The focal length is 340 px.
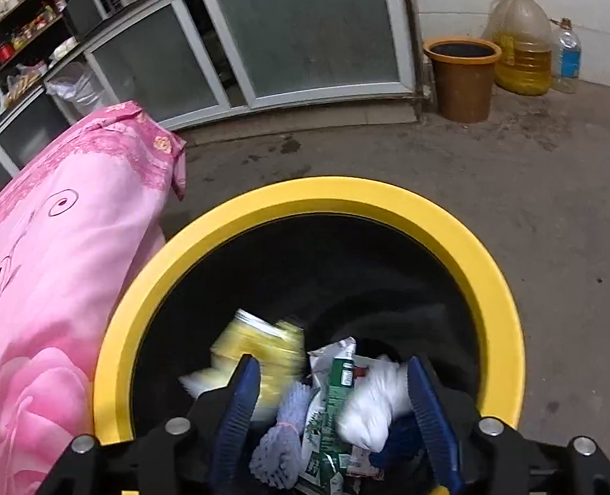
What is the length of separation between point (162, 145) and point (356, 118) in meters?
0.727

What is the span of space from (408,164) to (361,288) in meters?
0.798

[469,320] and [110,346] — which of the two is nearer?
[469,320]

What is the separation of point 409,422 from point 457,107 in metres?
1.081

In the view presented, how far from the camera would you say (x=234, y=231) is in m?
0.271

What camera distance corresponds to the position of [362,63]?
97.9cm

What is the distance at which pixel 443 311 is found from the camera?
0.205 meters

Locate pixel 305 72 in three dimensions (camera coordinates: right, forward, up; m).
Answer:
(-0.009, 1.062, 0.610)

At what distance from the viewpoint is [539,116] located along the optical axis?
983 millimetres

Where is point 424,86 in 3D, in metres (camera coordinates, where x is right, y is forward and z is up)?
(0.384, 0.989, 0.548)

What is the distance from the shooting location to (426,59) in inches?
39.13

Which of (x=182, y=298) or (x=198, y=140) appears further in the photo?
(x=198, y=140)

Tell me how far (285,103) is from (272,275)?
1.025m

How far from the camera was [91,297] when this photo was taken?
9.23 inches

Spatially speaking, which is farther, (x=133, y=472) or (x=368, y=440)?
(x=368, y=440)

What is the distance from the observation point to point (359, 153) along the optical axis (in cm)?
107.7

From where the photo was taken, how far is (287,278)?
0.976 feet
